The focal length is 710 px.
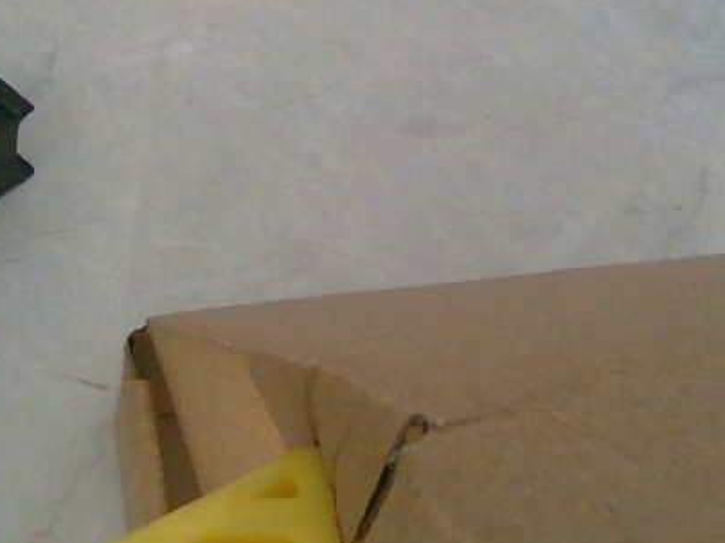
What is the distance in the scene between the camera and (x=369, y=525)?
0.235 ft

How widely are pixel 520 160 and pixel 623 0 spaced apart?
0.591 feet

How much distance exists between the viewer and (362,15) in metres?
0.356

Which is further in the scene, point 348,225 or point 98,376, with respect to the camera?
point 348,225

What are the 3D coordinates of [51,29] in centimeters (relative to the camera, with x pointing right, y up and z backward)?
(-12.9, 10.0, -28.2)

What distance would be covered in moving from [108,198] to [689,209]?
30.2 cm

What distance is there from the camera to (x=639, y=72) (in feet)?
1.396

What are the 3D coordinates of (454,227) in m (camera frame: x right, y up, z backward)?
(0.041, 0.020, -0.319)

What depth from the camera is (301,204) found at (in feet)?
0.963

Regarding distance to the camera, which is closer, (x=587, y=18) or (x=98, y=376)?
(x=98, y=376)

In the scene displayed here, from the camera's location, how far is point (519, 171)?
1.150ft

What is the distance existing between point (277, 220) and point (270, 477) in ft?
0.687

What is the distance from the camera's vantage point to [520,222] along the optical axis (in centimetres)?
33.7

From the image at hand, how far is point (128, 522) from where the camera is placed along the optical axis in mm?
218

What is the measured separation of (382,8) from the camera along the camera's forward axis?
1.191 feet

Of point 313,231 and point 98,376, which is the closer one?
point 98,376

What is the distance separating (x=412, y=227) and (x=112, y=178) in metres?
0.127

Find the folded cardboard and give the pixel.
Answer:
(639, 423)
